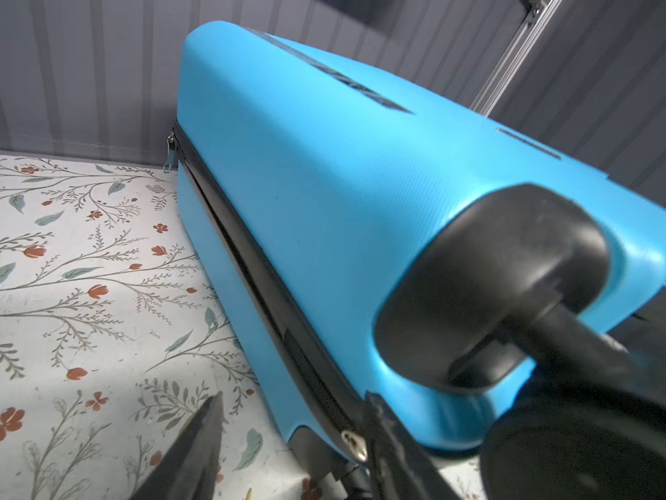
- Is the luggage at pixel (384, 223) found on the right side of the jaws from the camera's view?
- yes
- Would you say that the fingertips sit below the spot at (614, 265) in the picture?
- yes
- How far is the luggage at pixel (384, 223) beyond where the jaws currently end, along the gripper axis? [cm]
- 3.4 centimeters
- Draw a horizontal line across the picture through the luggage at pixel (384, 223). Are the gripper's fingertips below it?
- yes
